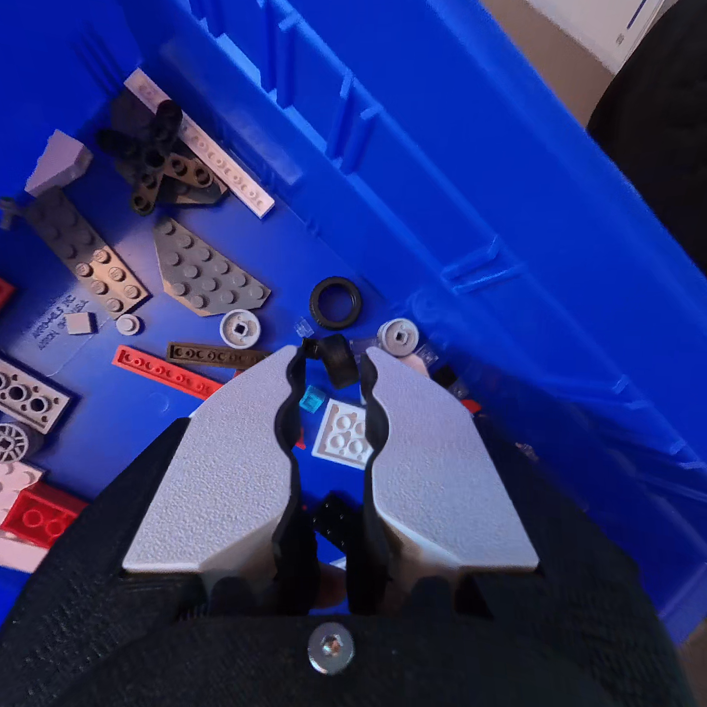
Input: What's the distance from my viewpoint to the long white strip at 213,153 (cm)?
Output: 15 centimetres
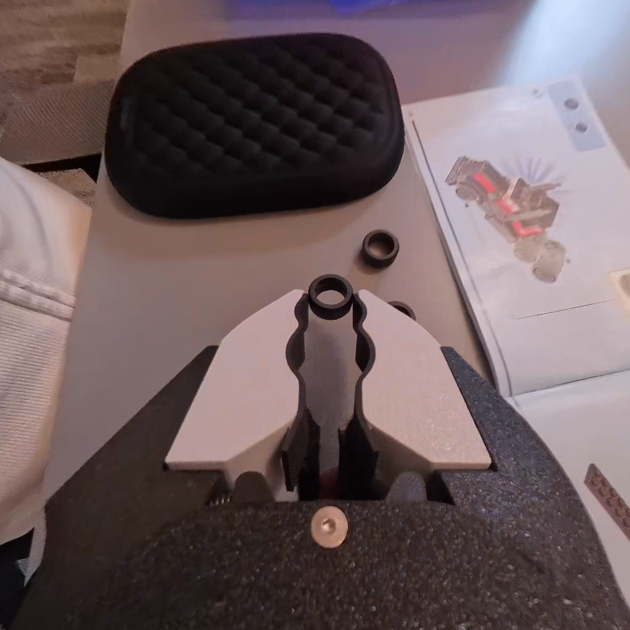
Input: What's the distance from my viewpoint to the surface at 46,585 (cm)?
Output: 5 centimetres
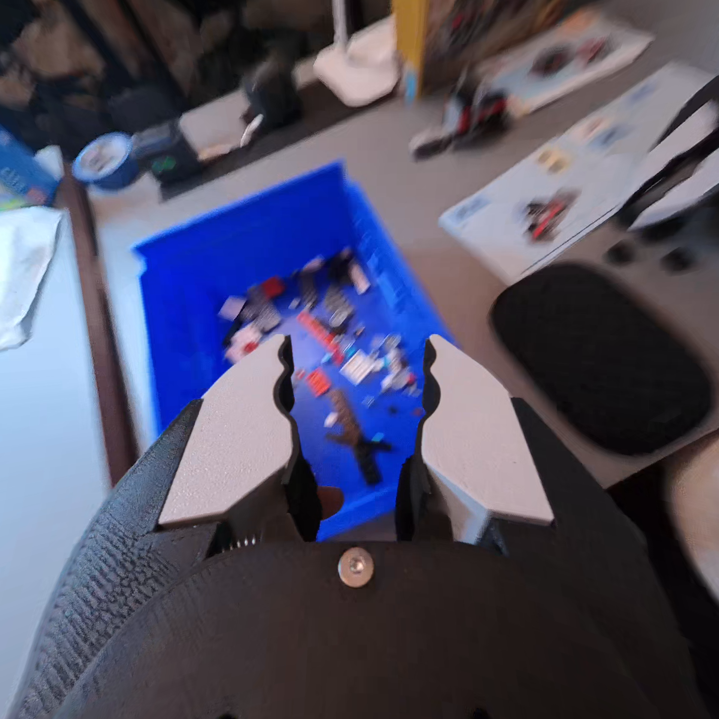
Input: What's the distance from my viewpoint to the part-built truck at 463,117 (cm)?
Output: 37 centimetres
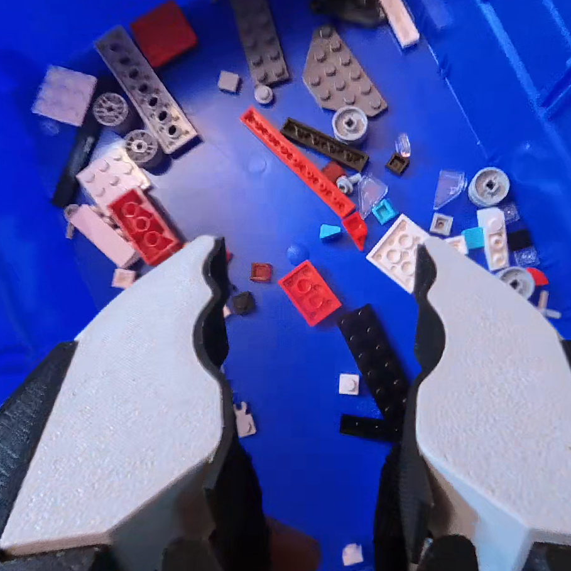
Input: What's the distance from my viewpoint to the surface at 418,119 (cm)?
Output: 22 centimetres
